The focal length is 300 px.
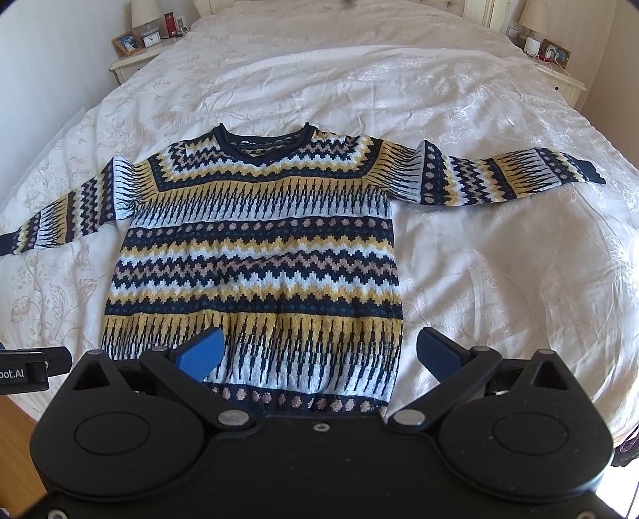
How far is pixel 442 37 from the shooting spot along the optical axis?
90.0cm

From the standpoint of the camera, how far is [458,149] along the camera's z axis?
1.554 ft

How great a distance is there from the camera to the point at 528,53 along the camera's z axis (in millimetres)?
1091

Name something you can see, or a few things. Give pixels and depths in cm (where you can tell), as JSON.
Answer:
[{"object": "bed", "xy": [499, 272], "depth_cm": 33.7}, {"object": "clock", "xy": [151, 39], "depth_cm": 121.3}, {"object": "red bottle", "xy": [170, 25]}]

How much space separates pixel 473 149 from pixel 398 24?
2.986 feet

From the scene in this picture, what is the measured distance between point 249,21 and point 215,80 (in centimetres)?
65.6

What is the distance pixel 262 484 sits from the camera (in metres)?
0.04

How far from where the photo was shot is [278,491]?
3.8 centimetres

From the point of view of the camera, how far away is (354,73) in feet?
2.03

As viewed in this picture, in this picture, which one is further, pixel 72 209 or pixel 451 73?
pixel 451 73

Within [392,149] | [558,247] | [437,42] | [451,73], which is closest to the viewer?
[558,247]

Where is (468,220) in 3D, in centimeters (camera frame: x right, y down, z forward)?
(21.0, -6.1, 39.3)

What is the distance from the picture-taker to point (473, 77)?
696 mm

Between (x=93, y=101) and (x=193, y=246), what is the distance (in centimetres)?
172.9

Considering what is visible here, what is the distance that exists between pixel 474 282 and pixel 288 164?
12.84 inches

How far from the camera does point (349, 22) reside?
3.098ft

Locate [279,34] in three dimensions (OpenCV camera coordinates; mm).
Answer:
(-173, -903, 923)
